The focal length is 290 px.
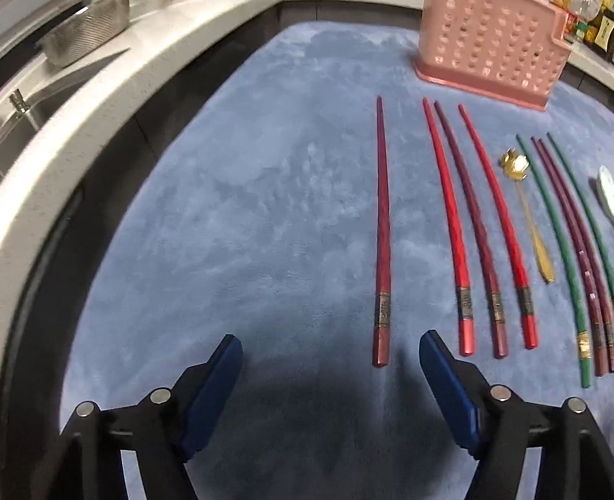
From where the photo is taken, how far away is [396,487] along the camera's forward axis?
0.105 meters

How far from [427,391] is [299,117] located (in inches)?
9.24

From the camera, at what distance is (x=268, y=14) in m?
0.470

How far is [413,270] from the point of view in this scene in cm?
16.3

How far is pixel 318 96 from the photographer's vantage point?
0.259m

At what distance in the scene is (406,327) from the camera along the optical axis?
0.147 meters

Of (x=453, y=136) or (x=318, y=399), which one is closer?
(x=318, y=399)

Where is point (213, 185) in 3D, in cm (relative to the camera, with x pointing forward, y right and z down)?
(21.1, -7.2, -4.9)

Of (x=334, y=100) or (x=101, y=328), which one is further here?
(x=334, y=100)

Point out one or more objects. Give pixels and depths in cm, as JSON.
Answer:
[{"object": "pink holder", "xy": [488, 54], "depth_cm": 21.4}]

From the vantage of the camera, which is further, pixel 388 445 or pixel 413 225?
pixel 413 225

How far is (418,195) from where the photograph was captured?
0.189 meters

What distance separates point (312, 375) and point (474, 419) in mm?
93

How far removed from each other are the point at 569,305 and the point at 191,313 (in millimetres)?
252

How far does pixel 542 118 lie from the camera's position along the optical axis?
0.797 feet

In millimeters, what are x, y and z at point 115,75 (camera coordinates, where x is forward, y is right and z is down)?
(230, -220, -196)

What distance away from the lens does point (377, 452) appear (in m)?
0.116

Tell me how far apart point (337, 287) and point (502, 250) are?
11.5 centimetres
